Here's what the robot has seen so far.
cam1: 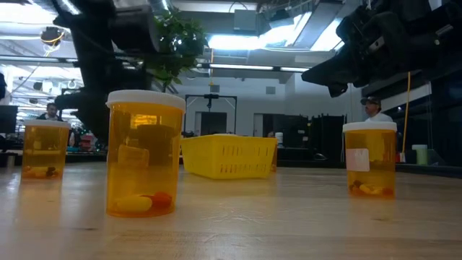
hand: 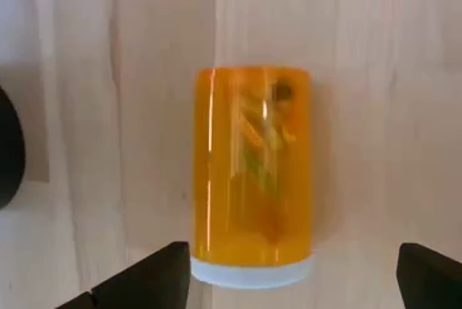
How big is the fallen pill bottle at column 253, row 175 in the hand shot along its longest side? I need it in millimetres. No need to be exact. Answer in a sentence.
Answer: I'd put the fallen pill bottle at column 253, row 175 in the hand shot at 65 mm.
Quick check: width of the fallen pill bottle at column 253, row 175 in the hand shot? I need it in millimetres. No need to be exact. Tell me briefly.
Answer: Roughly 37 mm.
